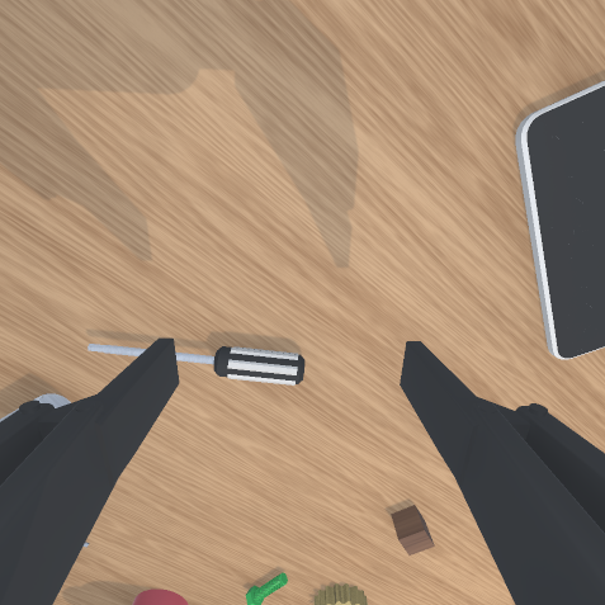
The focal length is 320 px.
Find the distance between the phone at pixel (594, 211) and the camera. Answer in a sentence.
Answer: The phone at pixel (594, 211) lies at roughly 18.8 centimeters from the camera.
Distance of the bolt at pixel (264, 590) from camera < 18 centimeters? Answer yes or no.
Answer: no
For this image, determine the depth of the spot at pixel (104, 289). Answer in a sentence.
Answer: Relative to the camera, the spot at pixel (104, 289) sits at a depth of 20.9 centimeters.
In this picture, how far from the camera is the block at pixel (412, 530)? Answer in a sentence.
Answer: The block at pixel (412, 530) appears at a camera distance of 25.2 centimeters.
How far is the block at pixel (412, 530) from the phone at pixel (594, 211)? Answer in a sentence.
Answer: The vector from the block at pixel (412, 530) to the phone at pixel (594, 211) has a length of 26.1 centimeters.
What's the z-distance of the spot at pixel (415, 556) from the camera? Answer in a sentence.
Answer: The distance between the lens and the spot at pixel (415, 556) is 29.2 centimeters.
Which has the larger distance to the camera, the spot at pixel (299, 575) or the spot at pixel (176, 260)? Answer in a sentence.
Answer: Looking at the spot at pixel (299, 575) and the spot at pixel (176, 260), the one further back is the spot at pixel (299, 575).
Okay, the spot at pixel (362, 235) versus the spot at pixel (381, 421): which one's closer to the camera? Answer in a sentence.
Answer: For the spot at pixel (362, 235) versus the spot at pixel (381, 421), closer to the camera is the spot at pixel (362, 235).
